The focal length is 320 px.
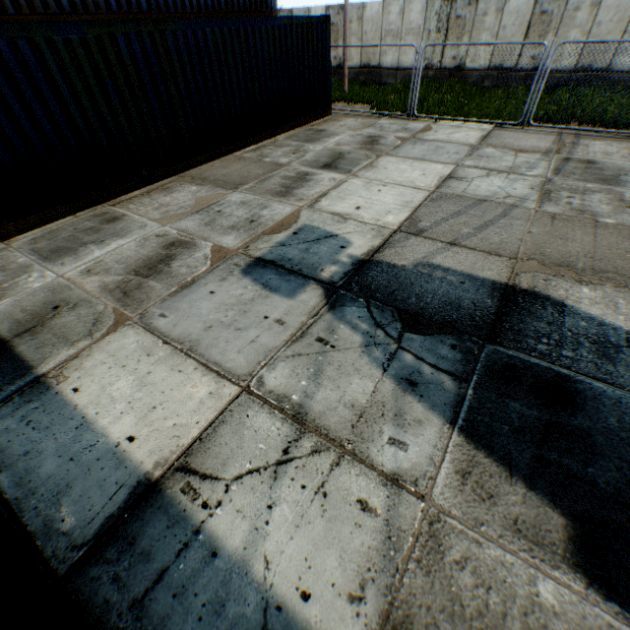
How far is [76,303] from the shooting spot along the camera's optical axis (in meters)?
4.51

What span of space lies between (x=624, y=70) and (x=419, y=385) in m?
19.9

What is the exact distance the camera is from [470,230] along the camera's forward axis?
5.58 meters

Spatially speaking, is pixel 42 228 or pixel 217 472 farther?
pixel 42 228

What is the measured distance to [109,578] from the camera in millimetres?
2207

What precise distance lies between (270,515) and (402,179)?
290 inches

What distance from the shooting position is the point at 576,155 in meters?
8.29

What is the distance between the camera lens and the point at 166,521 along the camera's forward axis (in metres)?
2.45

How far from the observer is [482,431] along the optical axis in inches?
113

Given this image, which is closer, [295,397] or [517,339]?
[295,397]

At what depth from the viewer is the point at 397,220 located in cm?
597

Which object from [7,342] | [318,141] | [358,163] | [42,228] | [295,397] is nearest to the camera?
[295,397]

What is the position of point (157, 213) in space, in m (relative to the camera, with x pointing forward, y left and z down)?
(6.68, 3.35, -2.16)

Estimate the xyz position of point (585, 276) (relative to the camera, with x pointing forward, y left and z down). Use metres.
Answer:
(4.50, -3.86, -0.55)

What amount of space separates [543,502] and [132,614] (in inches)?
119

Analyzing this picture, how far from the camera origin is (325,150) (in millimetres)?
9539

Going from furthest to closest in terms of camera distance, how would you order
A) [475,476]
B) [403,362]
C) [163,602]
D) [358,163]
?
[358,163] → [403,362] → [475,476] → [163,602]

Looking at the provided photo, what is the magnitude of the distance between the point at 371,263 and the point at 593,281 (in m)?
3.07

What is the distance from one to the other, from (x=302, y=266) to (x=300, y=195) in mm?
2832

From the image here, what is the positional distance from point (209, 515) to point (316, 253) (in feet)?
12.8

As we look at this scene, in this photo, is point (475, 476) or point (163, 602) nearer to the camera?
point (163, 602)

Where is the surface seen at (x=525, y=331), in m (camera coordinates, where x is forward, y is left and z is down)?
(3.76, -2.51, 0.19)

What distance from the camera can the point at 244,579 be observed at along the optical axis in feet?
7.13
